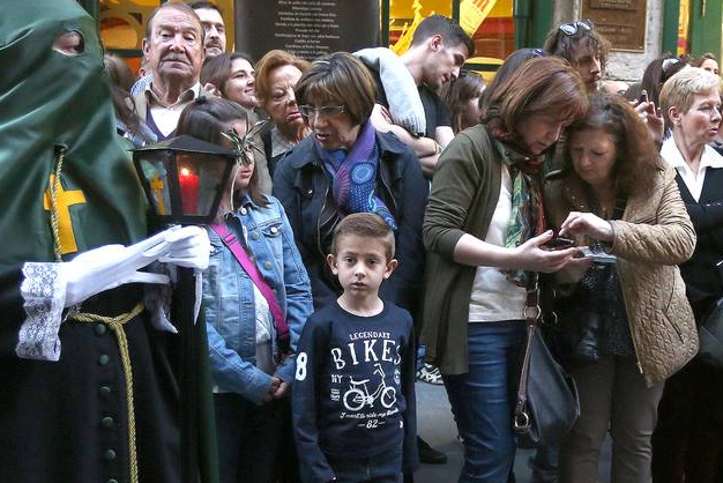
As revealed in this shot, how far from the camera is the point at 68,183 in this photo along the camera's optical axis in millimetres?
2728

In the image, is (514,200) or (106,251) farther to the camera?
(514,200)

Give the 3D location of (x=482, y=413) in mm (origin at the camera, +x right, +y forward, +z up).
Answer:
(444, 3666, -632)

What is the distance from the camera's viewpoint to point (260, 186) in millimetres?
3801

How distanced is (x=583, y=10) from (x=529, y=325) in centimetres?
466

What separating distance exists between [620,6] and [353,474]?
214 inches

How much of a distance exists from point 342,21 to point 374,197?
13.5 ft

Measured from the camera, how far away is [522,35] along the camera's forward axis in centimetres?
799

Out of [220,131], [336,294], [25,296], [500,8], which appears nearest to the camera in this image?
[25,296]

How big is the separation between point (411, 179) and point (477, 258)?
587 millimetres

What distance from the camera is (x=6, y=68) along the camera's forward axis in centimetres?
257

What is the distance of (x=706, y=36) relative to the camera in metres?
8.46

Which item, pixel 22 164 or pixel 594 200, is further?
pixel 594 200

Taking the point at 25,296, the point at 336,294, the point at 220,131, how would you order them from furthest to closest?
the point at 336,294
the point at 220,131
the point at 25,296

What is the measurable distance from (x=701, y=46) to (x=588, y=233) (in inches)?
218

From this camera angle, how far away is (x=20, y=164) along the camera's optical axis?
258 cm

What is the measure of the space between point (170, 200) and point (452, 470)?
10.6 ft

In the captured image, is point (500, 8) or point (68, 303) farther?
point (500, 8)

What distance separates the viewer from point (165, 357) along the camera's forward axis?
286 centimetres

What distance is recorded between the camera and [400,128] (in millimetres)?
4603

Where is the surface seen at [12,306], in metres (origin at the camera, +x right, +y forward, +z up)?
(-0.81, 2.48, -0.16)

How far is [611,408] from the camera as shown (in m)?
4.06

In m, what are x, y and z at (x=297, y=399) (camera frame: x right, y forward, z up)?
(-0.21, 3.45, -0.54)
